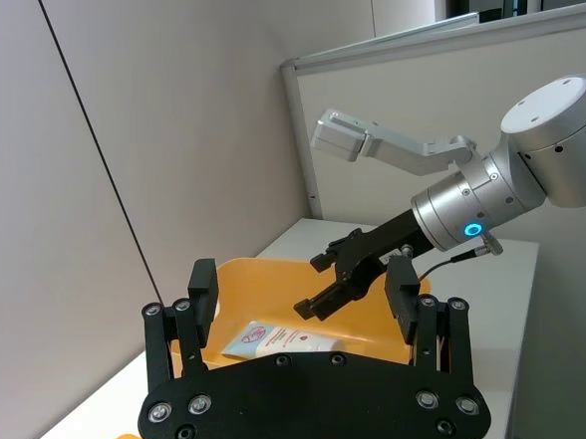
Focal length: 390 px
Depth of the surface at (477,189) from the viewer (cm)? Estimated at 30.8 centimetres.
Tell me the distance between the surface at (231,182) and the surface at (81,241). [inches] Roughly 11.6 inches in a straight line.
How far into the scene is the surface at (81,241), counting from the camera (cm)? 51.5 centimetres or so.
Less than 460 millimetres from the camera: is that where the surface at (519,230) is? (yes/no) no
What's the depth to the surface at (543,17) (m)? Maybe 0.544 metres.
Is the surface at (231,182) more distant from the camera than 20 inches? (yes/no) yes
